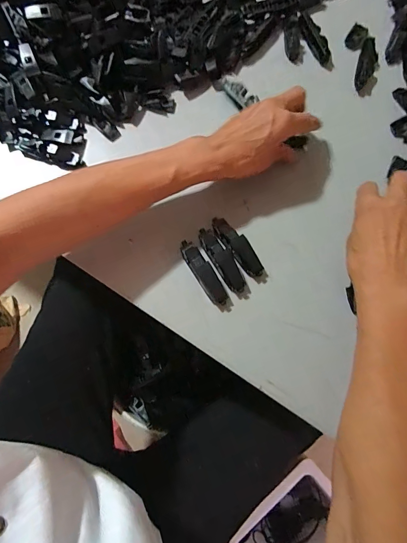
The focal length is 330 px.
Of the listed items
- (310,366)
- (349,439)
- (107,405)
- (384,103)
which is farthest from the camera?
(107,405)

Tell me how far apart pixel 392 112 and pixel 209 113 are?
23.7cm

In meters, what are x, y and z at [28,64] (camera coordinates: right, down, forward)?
(-0.212, -0.250, 0.394)

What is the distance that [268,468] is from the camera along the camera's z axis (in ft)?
1.563

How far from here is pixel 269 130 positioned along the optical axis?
331mm

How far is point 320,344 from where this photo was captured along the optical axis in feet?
1.138

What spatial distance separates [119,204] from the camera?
305 mm

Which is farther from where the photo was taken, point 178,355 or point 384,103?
point 178,355

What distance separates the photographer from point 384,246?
0.298m

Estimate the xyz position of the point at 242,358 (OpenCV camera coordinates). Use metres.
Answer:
(0.041, 0.092, 0.345)

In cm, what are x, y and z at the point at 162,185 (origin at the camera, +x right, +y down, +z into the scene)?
(-4.0, -8.4, 31.6)

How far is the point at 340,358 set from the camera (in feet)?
1.110

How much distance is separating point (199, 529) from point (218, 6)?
708 millimetres

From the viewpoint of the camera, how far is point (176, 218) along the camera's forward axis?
1.241ft

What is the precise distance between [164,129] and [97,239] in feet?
0.553

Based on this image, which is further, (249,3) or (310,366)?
(249,3)

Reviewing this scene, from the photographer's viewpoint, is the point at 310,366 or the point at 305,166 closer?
the point at 310,366

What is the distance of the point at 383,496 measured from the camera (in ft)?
0.773

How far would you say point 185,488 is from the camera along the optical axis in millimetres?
471

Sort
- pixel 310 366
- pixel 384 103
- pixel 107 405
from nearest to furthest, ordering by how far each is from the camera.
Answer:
pixel 310 366
pixel 384 103
pixel 107 405

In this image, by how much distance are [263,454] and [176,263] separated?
33.0 cm

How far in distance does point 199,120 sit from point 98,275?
23.8 centimetres

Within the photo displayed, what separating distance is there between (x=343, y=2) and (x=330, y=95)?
156 millimetres
